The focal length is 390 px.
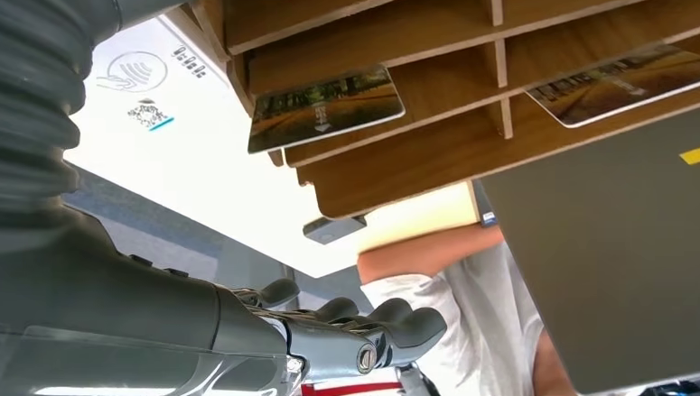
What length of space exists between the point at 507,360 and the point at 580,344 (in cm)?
35.6

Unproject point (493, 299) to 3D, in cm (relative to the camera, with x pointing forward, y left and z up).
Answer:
(60.1, -22.2, -15.8)

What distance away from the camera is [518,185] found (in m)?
0.350

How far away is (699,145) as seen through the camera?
0.304 m

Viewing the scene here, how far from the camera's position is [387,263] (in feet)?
1.989

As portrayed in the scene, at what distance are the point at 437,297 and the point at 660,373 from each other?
36.4 cm

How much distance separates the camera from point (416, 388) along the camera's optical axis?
176.8 cm

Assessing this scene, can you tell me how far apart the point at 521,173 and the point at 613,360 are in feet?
0.553

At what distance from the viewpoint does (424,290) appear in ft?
1.936

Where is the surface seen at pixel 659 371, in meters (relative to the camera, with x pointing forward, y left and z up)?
(0.231, -0.184, -0.103)

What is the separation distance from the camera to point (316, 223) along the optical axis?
1.684 ft

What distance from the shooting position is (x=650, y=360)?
235 mm

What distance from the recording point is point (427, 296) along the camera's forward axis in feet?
1.931

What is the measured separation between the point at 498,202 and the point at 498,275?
30.5 centimetres

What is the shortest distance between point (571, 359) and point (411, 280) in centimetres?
34.7

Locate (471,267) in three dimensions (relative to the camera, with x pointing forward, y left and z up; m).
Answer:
(0.625, -0.195, -0.112)

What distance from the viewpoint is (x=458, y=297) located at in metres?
0.602
